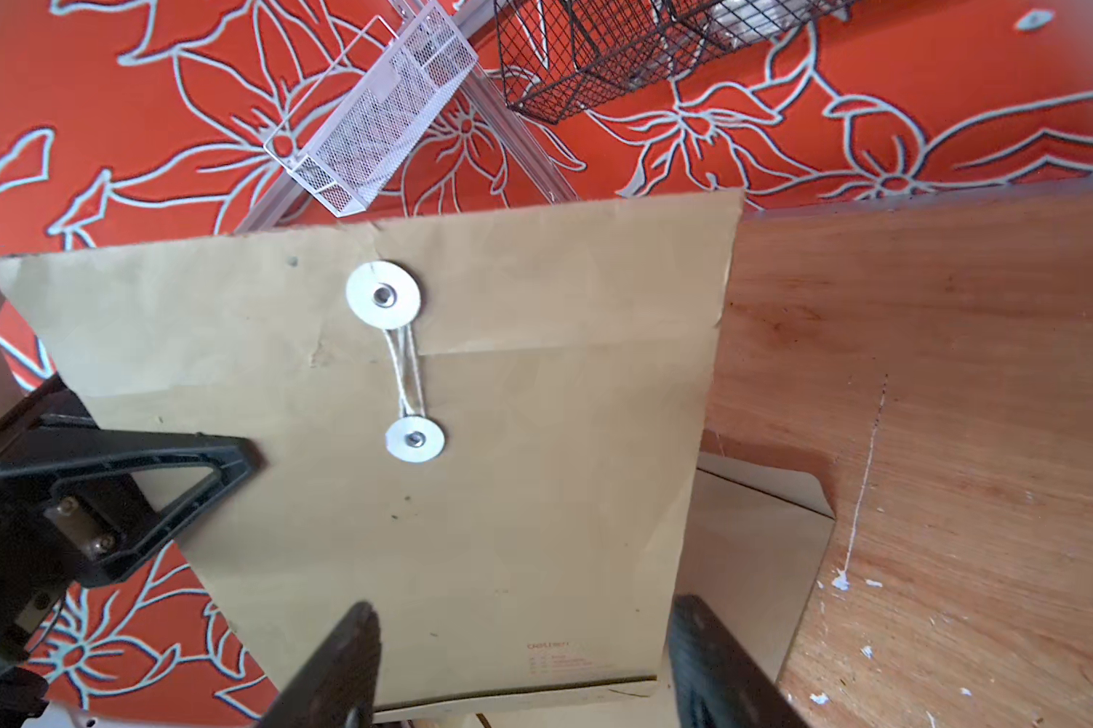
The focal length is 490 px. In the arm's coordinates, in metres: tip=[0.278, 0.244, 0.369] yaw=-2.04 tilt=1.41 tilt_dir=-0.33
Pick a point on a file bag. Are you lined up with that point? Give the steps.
File bag: at (523, 464)
Where the gripper would land if it went straight down: below the image
Offset right in the image ≈ -0.048 m
Offset up in the image ≈ 0.095 m
Image right, in the arm's axes = (cos(yaw), sin(yaw)) = (cos(-2.04), sin(-2.04)) = (-0.452, -0.892)
Image up, in the arm's axes = (-sin(yaw), cos(yaw)) = (0.892, -0.452)
Move = offset right × image right + offset up × image up = -0.048 × (-0.452, -0.892) + 0.095 × (0.892, -0.452) = (0.106, 0.000) m
Goal = tip + move = (0.278, 0.244) + (0.106, 0.000) = (0.384, 0.244) m
Length of the move = √(0.106² + 0.000²) = 0.106 m
Lined up (within 0.02 m)? 0.106 ≥ 0.02, so no
